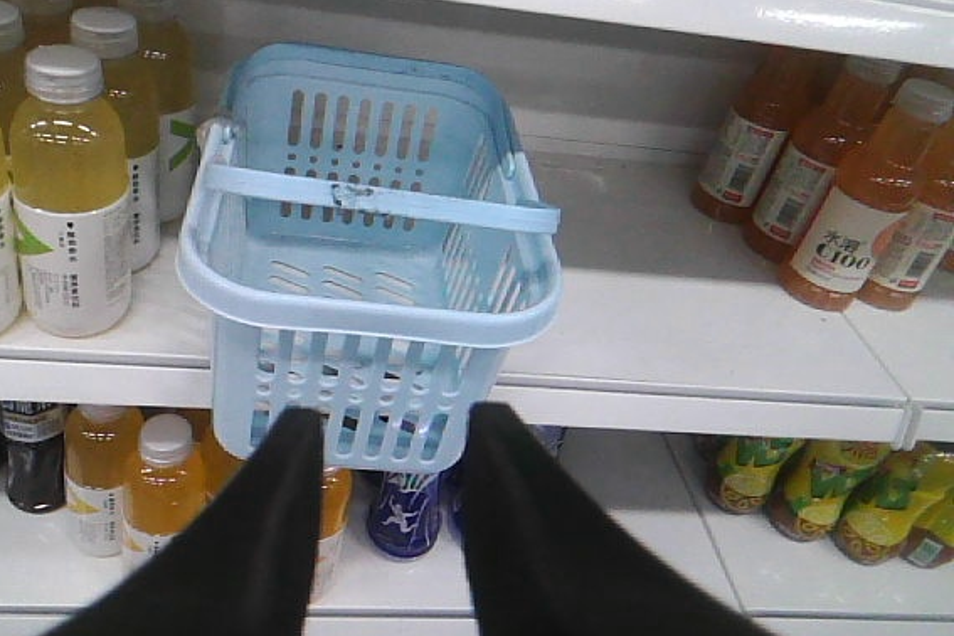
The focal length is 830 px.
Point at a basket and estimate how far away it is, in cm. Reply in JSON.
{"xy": [369, 254], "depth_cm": 68.1}
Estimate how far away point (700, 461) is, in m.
0.97
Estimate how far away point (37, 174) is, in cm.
47.9
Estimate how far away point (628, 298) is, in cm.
69.6
